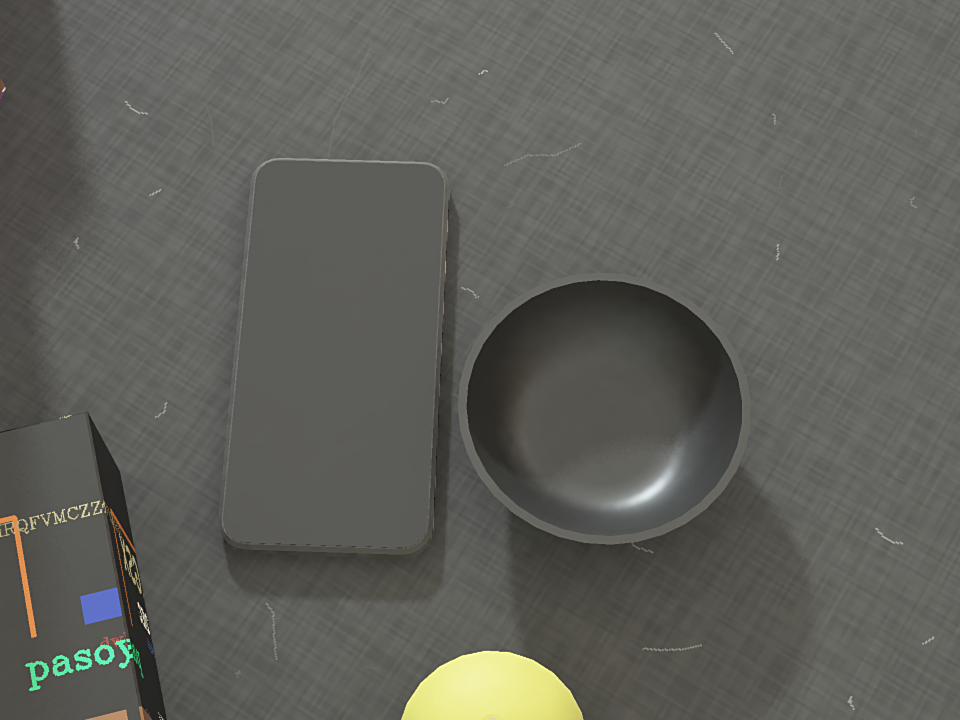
Planning a pinch grasp on the phone: how wide is it in mm? Roughly is fine. 75 mm
Estimate the bowl's real width, not how big it looks in the image. Answer in mm. Roughly is fine. 101 mm
how far away is the phone at (337, 360) from the bowl at (604, 408)
Answer in mm. Roughly is fine. 98 mm
